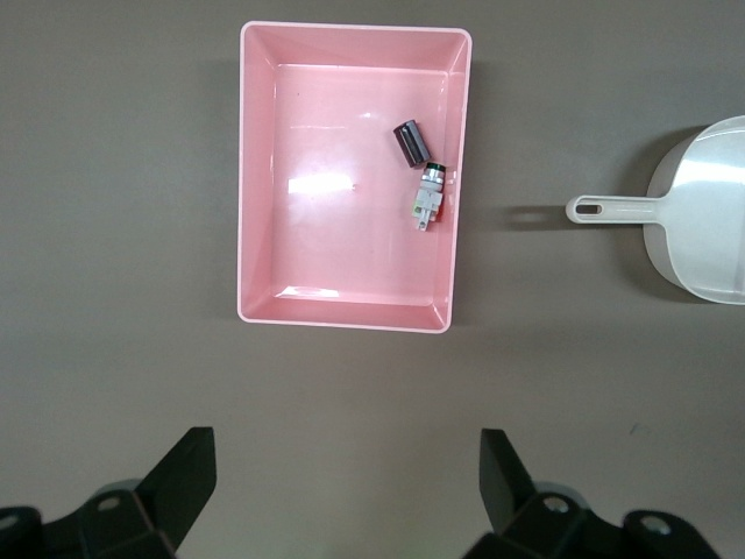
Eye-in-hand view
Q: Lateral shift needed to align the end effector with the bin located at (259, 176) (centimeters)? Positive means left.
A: 13.2
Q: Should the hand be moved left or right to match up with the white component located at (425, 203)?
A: right
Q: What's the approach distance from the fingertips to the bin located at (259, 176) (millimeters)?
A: 394
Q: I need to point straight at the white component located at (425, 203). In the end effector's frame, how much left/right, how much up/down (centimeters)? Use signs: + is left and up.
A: -7.1, 12.8
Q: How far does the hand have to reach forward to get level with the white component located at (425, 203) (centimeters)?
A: 40.9
